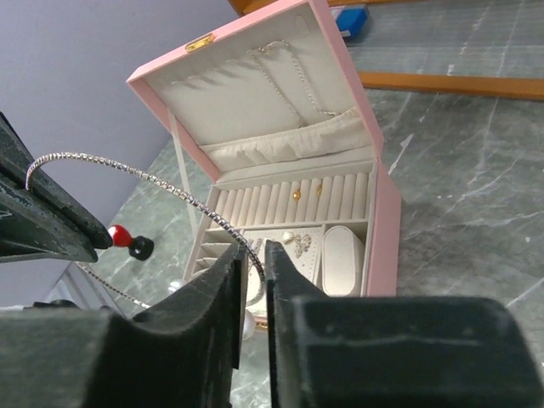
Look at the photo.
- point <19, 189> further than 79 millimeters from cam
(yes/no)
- yes
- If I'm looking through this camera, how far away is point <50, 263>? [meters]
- The depth is 0.744 meters.
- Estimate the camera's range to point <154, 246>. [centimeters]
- Somewhere near 64.6 centimeters.
